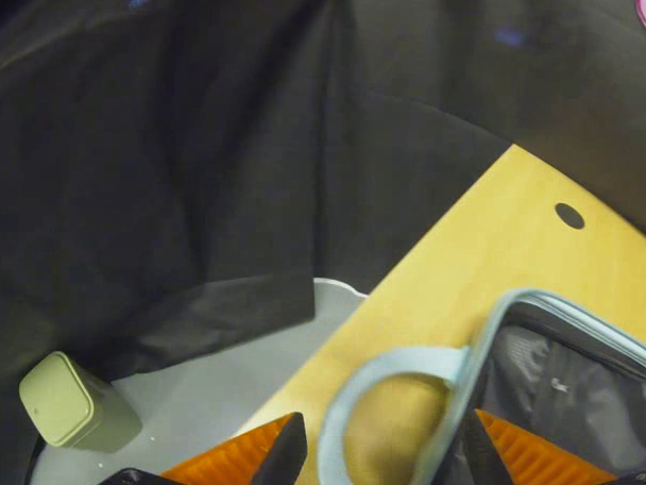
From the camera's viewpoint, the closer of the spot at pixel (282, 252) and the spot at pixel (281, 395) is the spot at pixel (281, 395).
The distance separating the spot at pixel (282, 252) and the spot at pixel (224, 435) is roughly 58.3 centimeters.
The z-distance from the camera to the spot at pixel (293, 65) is 51.7 centimeters.
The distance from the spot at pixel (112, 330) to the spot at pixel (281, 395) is 63.6 centimeters.
